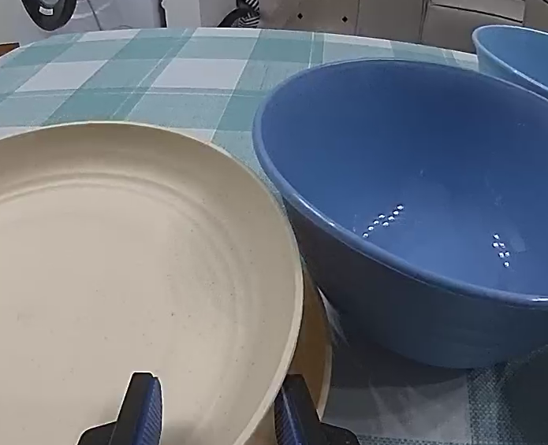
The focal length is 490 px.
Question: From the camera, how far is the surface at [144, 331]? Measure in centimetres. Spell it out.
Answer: Sixteen centimetres

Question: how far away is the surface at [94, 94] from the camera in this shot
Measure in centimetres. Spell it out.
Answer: Forty-one centimetres

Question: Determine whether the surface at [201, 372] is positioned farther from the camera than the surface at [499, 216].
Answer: Nope

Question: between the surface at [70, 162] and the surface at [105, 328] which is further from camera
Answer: The surface at [70, 162]

